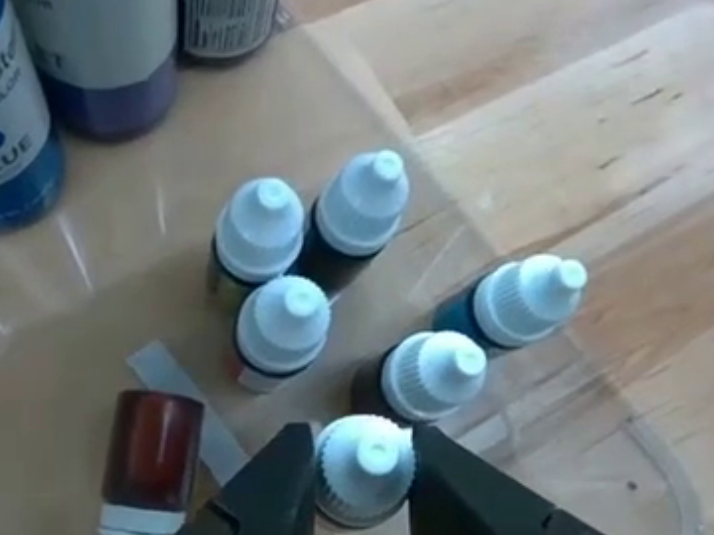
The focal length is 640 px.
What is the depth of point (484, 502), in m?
0.08
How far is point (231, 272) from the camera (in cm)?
13.4
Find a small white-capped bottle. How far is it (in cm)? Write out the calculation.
Location: (367, 464)
Opposite edges: (365, 415), (365, 528)
Apparent span = 528 - 415 = 113 px
Actual span ≈ 1.7 cm
Distance = focal length * actual span / apparent span = 640 * 1.7 / 113 = 9.6 cm
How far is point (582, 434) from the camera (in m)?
0.17
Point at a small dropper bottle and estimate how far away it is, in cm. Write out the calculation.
Location: (357, 211)
Opposite edges: (322, 195), (388, 243)
Apparent span = sqrt((388 - 322)^2 + (243 - 195)^2) = 82 px
Actual span ≈ 1.7 cm
Distance = focal length * actual span / apparent span = 640 * 1.7 / 82 = 13.3 cm
